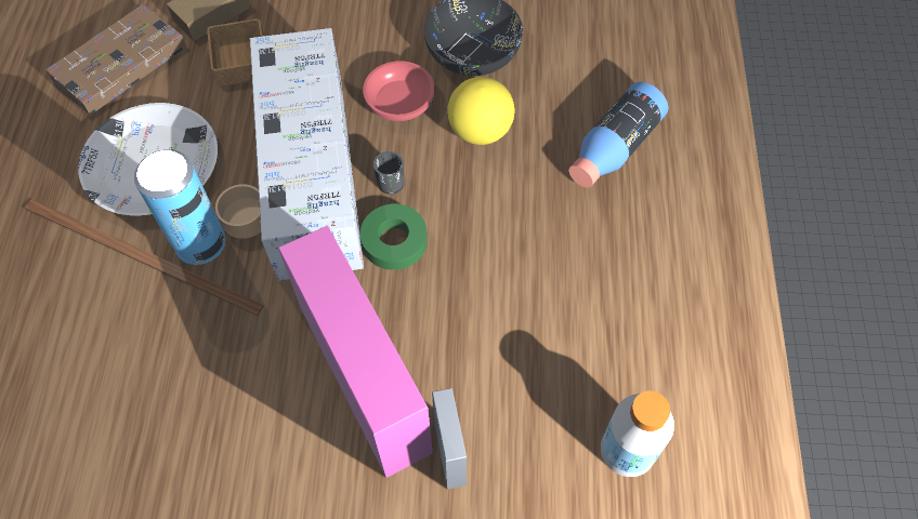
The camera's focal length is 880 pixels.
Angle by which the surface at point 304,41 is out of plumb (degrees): 90 degrees
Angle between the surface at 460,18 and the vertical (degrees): 45 degrees
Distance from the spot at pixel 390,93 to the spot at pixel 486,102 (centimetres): 14 cm
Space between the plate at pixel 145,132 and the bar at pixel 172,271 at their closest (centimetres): 2 cm
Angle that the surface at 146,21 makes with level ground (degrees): 0 degrees
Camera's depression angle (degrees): 61 degrees
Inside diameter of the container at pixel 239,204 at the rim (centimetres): 5 cm
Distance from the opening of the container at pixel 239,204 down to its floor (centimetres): 2 cm
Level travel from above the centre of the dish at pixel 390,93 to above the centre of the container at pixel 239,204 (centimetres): 22 cm
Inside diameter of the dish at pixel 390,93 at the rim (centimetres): 7 cm
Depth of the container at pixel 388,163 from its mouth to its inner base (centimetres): 3 cm
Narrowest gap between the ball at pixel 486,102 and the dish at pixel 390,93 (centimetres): 3 cm
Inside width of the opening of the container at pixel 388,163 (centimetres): 3 cm
